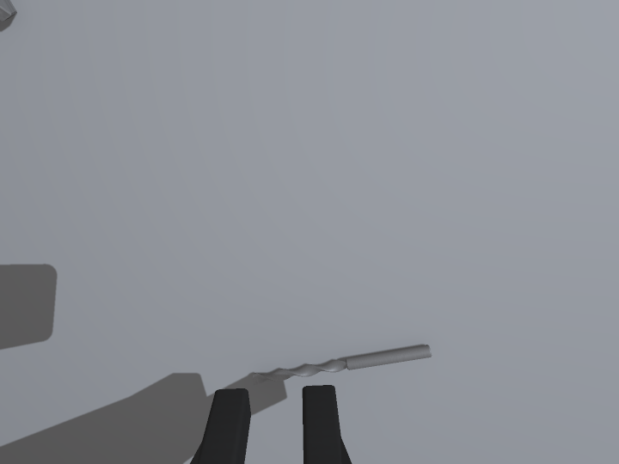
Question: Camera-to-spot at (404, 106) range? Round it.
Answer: About 4 in from the camera.

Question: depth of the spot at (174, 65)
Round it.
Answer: Somewhere near 4 in.

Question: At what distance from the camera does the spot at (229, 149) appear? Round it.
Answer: About 4 in from the camera.

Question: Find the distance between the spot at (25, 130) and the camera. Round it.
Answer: Looks like 4 in.

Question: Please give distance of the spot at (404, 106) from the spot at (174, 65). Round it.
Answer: Best guess: 3 in.

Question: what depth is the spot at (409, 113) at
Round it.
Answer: Close to 4 in.

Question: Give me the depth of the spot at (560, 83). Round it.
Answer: 4 in from the camera.

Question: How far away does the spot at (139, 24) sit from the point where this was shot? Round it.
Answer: About 4 in.

